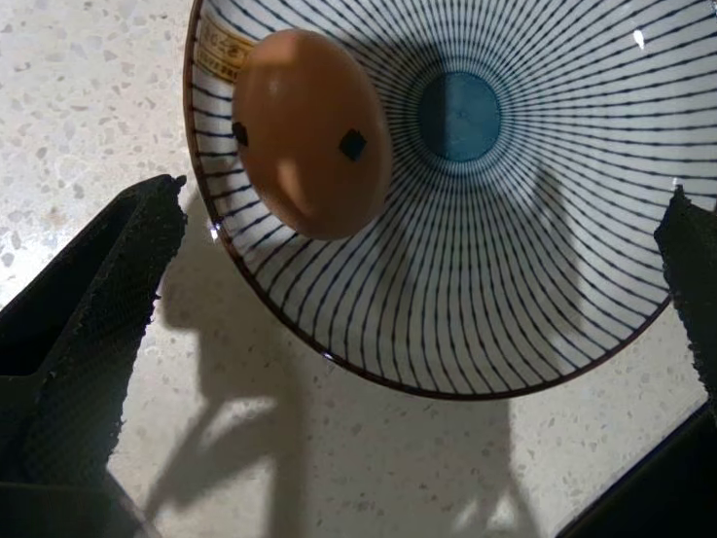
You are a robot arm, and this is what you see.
Of the speckled pinkish-brown egg @ column 311, row 132 and the point at column 675, row 87, the more distant from the viewpoint is the point at column 675, row 87.
The point at column 304, row 190 has a depth from the camera of 0.160 metres.
Of the two, the point at column 84, row 204 and the point at column 526, row 253, the farther is the point at column 526, row 253.
